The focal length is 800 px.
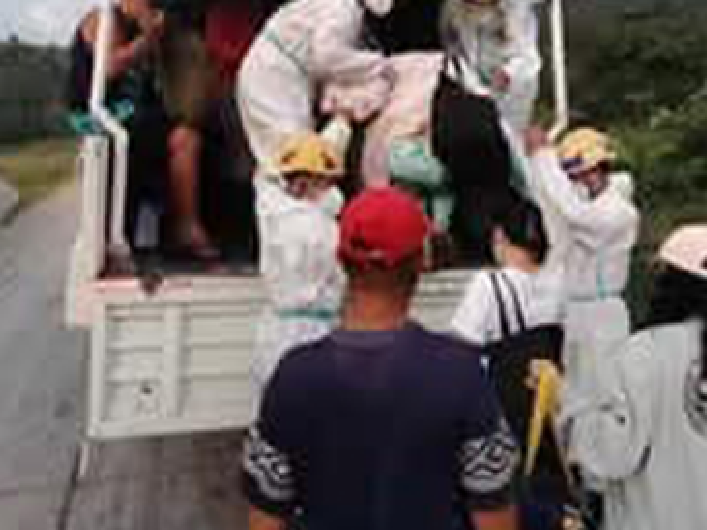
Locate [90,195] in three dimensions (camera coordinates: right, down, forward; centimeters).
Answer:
(-108, -29, 343)

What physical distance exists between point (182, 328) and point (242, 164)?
182cm

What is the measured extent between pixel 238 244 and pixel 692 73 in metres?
17.4

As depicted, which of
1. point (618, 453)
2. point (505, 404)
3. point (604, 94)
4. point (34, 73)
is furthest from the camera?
point (34, 73)

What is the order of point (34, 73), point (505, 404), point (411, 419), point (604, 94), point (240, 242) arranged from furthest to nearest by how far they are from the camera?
point (34, 73) > point (604, 94) > point (240, 242) > point (505, 404) > point (411, 419)

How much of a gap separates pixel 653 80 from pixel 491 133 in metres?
19.1

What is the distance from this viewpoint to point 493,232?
2401 millimetres

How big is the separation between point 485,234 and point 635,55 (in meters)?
20.0

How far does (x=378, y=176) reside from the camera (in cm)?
350

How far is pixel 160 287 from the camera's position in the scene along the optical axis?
3.12 m

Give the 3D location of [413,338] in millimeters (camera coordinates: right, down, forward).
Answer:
(110, 131, 1438)

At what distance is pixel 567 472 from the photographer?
1969mm

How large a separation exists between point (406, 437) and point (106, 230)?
2342mm

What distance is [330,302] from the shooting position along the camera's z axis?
9.01 feet

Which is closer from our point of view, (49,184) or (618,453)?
(618,453)

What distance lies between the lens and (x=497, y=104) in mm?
3559

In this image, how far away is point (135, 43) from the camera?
143 inches

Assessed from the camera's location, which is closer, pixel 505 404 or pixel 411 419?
pixel 411 419

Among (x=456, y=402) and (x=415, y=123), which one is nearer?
(x=456, y=402)

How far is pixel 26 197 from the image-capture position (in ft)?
67.4

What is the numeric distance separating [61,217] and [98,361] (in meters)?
14.4

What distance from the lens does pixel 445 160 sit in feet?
10.9

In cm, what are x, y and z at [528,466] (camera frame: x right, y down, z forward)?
(45, 51, 201)
